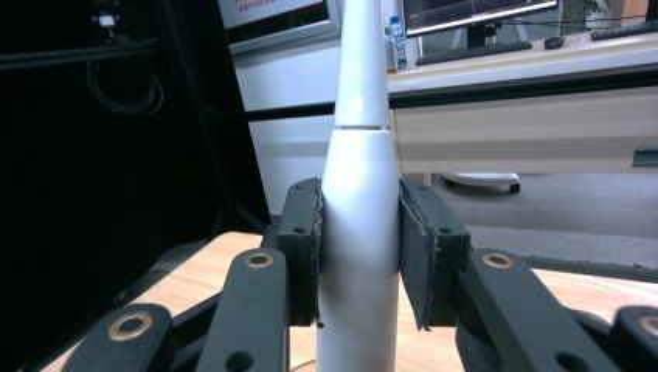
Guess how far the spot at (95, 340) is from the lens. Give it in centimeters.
5.3 centimeters
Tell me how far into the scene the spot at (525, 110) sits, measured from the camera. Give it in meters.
1.128 meters
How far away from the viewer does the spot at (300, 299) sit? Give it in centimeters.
7.9 centimeters
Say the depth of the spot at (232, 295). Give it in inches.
2.4 inches
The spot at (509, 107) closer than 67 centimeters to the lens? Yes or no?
no
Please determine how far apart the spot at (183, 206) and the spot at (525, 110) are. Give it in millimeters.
1424 millimeters
